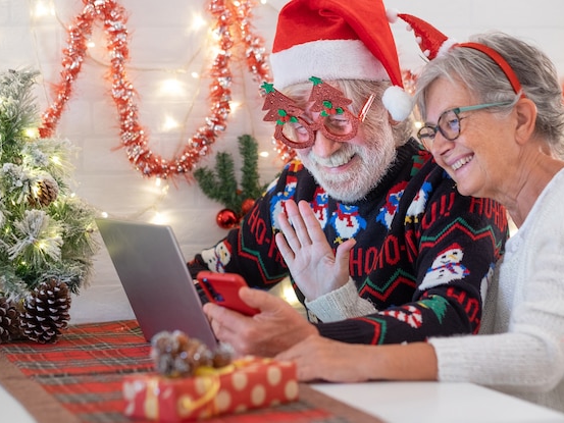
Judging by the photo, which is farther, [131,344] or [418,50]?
[418,50]

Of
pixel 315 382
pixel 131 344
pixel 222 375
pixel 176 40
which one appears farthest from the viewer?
pixel 176 40

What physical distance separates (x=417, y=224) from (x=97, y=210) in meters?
1.08

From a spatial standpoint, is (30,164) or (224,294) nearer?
(224,294)

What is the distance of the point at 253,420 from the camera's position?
1095 mm

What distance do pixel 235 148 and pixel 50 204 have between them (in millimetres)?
717

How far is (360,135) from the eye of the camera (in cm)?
206

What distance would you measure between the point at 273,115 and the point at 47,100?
0.83 m

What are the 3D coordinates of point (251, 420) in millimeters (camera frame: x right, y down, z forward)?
(-39, 268, 1094)

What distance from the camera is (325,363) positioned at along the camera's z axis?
137 centimetres

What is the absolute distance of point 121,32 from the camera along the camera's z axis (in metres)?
2.52

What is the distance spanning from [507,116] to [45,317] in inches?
43.1

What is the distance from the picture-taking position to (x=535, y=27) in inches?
115

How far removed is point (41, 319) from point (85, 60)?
3.10ft

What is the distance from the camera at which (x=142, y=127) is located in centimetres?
260

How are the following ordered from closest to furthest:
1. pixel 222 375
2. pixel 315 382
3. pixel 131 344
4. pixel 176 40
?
pixel 222 375 < pixel 315 382 < pixel 131 344 < pixel 176 40

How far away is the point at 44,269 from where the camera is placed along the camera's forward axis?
2.13m

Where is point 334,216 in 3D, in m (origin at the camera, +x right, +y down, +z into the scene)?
(0.13, 0.01, 2.20)

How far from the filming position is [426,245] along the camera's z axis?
6.18 feet

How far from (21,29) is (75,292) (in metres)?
0.85

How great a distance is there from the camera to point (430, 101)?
1811 millimetres

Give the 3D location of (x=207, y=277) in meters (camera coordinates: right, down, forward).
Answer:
(-0.12, 0.11, 1.38)

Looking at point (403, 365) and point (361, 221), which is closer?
point (403, 365)
